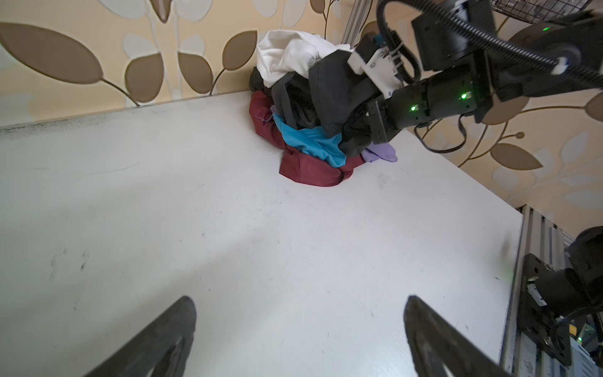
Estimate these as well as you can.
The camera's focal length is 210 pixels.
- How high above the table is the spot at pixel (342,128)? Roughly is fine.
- 10 centimetres
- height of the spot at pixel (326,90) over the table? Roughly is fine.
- 15 centimetres
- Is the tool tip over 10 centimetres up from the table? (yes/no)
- Yes
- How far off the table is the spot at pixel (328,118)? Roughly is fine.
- 11 centimetres
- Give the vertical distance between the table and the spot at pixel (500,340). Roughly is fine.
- 0 centimetres
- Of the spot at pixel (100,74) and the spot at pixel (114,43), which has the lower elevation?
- The spot at pixel (100,74)
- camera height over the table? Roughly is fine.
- 29 centimetres
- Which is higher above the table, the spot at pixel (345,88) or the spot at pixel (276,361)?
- The spot at pixel (345,88)
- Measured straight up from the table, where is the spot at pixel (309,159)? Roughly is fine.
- 3 centimetres
